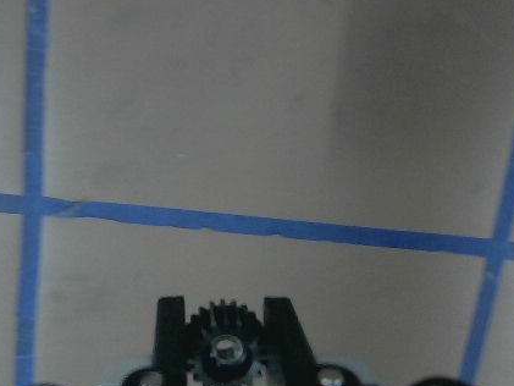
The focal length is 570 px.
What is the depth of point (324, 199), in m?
0.286
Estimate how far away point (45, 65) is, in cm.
26.7
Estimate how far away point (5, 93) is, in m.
0.270
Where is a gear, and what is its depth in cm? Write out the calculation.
Location: (224, 332)
Edge pixels: (191, 346), (260, 346)
Span in the image = 260 − 191 = 69 px
Real span ≈ 1.6 cm
Distance from the camera = focal length × real span ÷ span in the image = 570 × 1.6 ÷ 69 = 13.2 cm
